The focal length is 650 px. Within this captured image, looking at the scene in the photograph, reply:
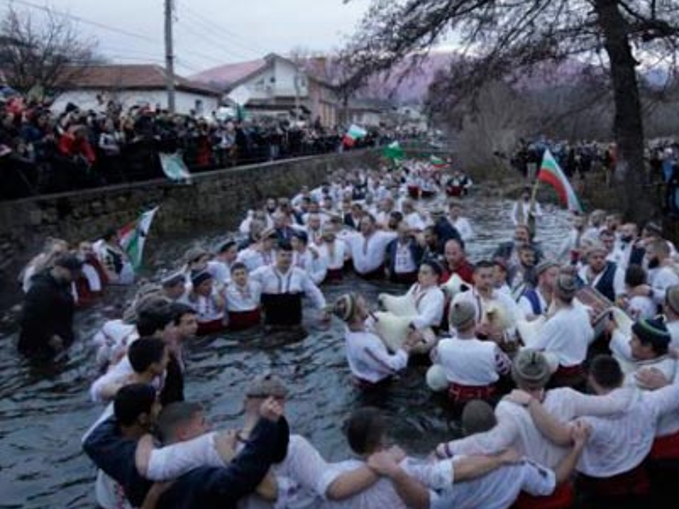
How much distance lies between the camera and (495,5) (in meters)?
13.3

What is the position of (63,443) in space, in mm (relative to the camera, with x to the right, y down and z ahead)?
(-2588, 1807, 6643)

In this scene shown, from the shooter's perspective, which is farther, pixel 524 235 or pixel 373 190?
pixel 373 190

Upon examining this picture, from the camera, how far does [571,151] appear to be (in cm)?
3534

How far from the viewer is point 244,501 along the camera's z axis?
165 inches

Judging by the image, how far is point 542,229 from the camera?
21.6 metres

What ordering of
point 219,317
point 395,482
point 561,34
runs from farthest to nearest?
point 561,34, point 219,317, point 395,482

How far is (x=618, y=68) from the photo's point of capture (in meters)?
13.8

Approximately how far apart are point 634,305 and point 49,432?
627cm

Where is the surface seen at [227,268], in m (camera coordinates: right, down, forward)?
(-1.67, 0.20, 10.36)

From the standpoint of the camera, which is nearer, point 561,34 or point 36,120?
point 561,34

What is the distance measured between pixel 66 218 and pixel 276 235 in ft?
20.4

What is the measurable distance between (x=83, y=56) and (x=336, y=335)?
44.4 metres

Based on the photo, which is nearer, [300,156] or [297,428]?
[297,428]

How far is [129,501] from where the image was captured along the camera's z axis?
4345 mm

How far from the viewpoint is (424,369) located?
26.1ft

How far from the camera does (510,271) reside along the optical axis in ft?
30.1

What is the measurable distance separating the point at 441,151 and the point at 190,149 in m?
43.3

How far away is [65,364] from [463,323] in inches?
206

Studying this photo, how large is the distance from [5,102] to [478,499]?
51.2ft

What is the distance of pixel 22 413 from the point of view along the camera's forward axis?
24.1 ft

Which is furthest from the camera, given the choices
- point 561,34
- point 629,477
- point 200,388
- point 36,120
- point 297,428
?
point 36,120

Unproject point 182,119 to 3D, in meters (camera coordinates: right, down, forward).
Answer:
(-5.84, -5.17, 25.52)
